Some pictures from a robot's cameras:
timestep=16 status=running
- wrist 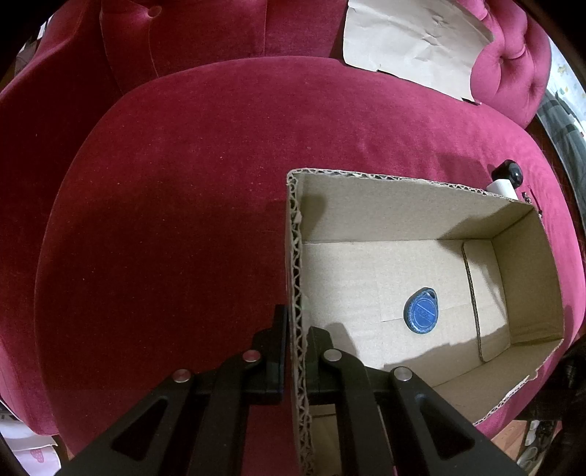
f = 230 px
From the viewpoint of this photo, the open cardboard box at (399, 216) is 11.6 cm away.
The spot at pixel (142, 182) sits 15.9 cm from the camera.
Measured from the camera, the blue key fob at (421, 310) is 13.1 cm away.
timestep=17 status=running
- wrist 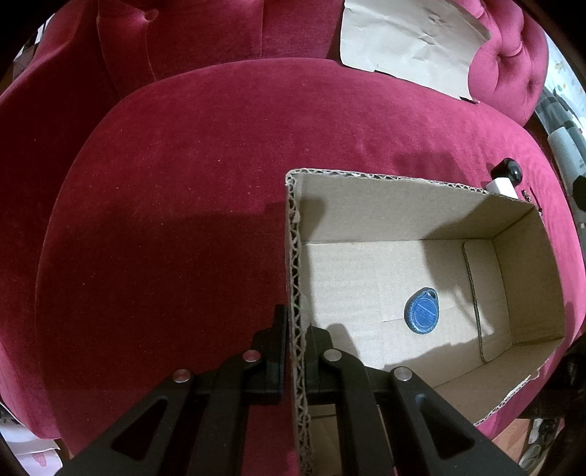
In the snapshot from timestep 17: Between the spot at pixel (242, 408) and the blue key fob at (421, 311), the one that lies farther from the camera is the blue key fob at (421, 311).
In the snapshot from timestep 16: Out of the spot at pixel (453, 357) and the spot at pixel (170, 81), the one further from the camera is the spot at pixel (170, 81).
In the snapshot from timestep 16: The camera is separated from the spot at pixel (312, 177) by 8.6 cm.
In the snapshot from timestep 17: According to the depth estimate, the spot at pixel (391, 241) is 14.8 cm from the camera.
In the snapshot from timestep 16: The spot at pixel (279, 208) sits 15.7 cm from the camera.
